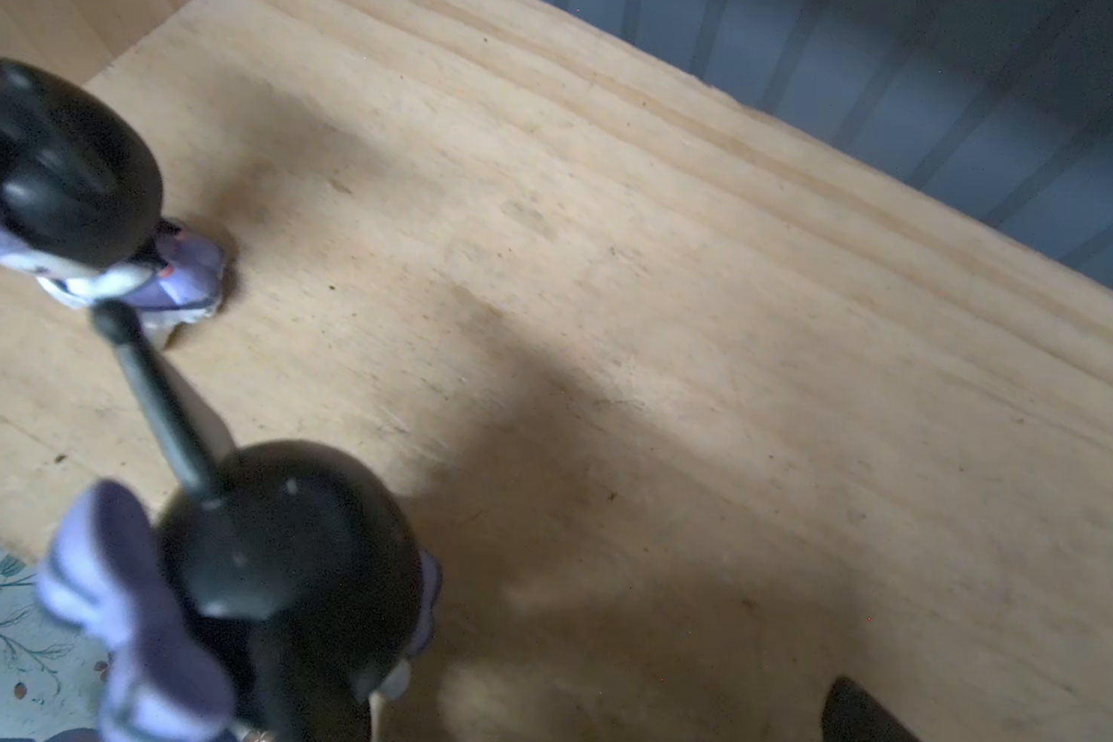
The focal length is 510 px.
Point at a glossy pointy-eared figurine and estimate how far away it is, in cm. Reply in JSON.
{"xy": [33, 176], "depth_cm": 8.3}
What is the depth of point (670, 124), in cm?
15.8
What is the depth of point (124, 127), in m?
0.09
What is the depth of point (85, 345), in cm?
11.7
